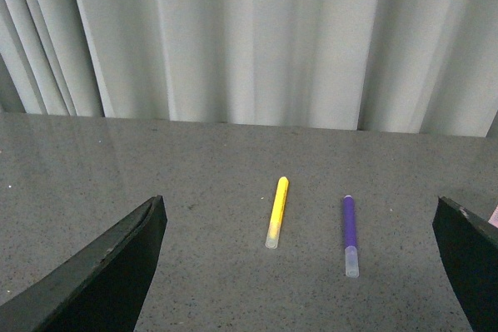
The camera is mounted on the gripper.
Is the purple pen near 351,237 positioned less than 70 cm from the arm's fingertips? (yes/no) Yes.
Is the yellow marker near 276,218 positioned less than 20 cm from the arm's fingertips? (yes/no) No.
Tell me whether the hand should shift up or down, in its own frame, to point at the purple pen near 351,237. Down.
